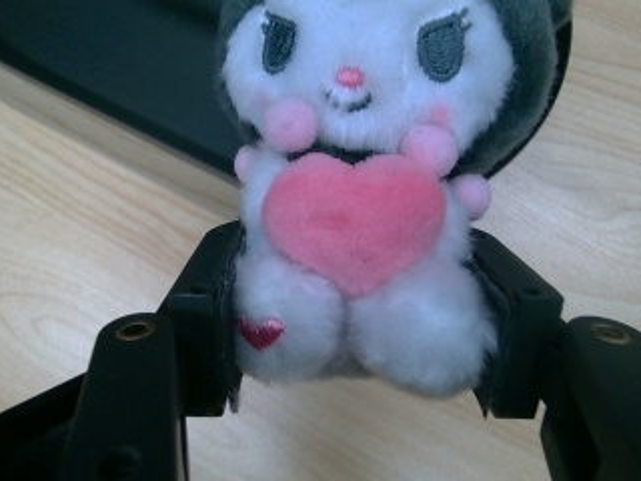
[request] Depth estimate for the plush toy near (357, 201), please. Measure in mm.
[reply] 63 mm.
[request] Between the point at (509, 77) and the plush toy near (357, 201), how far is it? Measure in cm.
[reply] 3 cm.
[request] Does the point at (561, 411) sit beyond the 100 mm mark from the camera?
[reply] No.
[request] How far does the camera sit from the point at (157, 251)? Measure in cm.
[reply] 19 cm.
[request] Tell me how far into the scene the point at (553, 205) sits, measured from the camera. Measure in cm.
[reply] 18 cm.
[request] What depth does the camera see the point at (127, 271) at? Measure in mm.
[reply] 187 mm.
